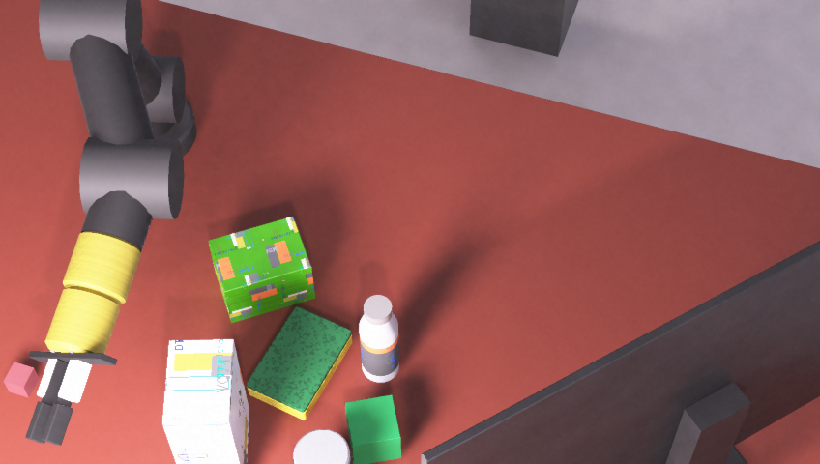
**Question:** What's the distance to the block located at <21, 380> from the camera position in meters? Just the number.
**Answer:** 1.56

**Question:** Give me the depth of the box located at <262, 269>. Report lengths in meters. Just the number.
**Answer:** 1.59

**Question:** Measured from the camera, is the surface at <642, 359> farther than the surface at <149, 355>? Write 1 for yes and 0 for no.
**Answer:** 0

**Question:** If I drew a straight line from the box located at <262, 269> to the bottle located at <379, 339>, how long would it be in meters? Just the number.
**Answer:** 0.17

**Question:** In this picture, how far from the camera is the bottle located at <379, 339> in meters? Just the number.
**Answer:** 1.51

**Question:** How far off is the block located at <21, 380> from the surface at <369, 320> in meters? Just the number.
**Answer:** 0.40

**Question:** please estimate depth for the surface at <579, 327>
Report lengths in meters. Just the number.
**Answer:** 1.62

